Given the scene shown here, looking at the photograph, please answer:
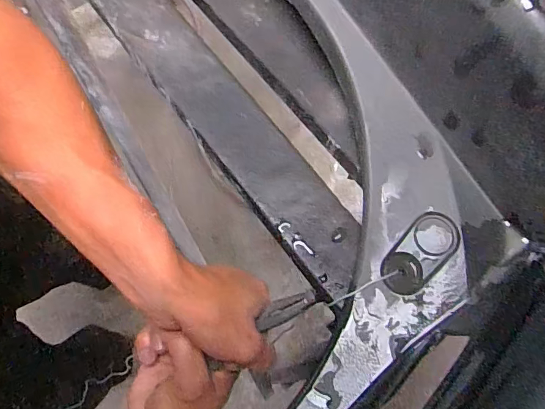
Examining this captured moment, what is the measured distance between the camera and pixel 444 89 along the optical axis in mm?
286

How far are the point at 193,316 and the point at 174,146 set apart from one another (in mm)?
1093

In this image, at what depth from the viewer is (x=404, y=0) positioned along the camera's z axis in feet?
0.900

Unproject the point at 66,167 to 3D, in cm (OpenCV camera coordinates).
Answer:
(-12.6, -2.3, 26.7)

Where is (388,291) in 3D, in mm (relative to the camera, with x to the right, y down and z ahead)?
(76, 57, 284)

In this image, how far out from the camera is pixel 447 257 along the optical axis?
0.935 ft

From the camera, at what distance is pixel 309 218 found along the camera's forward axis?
0.305 metres

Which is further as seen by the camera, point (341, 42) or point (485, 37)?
point (341, 42)

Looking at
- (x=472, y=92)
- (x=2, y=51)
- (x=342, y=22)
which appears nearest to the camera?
(x=2, y=51)

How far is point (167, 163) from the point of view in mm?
1301

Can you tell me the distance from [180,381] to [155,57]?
246 mm

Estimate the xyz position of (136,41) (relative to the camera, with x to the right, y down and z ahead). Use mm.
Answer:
(-111, -133, 355)

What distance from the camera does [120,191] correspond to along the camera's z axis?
0.279 m

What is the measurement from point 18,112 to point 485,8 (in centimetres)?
27.6

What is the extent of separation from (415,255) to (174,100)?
0.211 m

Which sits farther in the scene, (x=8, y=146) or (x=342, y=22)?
(x=342, y=22)

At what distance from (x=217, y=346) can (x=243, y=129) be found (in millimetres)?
157

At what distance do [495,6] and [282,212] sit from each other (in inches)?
6.96

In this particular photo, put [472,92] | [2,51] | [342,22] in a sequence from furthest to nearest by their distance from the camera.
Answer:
[342,22]
[472,92]
[2,51]

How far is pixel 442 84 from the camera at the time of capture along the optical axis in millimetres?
285

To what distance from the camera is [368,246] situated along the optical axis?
0.962 feet

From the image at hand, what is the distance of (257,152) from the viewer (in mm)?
321

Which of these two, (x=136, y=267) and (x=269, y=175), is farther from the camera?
(x=269, y=175)
